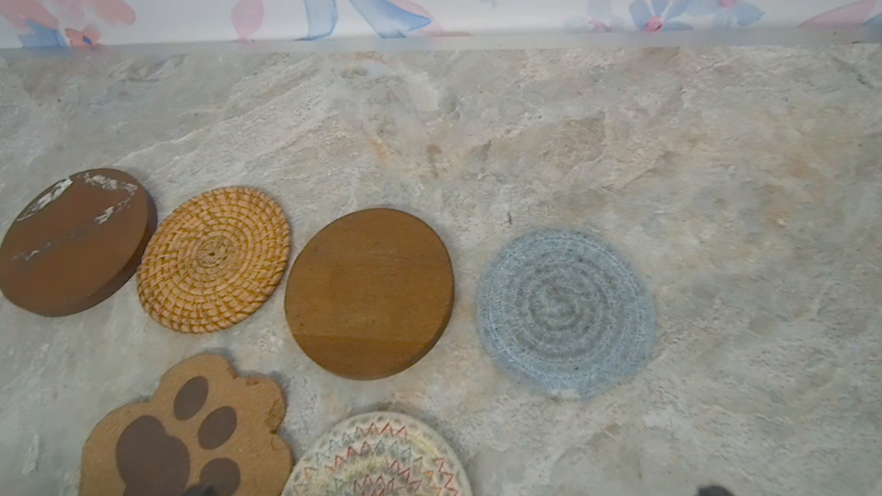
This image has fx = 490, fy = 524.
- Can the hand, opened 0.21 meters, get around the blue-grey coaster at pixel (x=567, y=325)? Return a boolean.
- True
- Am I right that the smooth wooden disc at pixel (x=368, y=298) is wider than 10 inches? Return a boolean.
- False
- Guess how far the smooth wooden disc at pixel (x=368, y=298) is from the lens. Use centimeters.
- Around 31.1 centimeters.
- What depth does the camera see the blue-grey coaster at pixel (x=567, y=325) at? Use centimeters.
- 29.6 centimeters or so.
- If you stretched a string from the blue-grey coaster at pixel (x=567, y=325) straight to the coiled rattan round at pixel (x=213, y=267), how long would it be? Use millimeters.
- My estimate is 240 millimeters.
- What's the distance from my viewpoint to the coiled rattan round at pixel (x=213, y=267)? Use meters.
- It's about 0.339 meters away.
